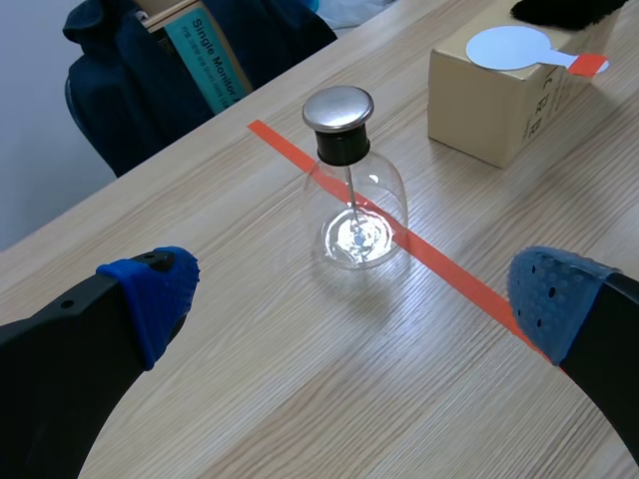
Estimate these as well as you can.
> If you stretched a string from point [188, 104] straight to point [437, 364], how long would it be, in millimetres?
482
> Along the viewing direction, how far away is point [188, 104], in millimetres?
559
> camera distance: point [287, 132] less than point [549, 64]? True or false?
false
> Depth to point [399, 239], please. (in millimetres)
359
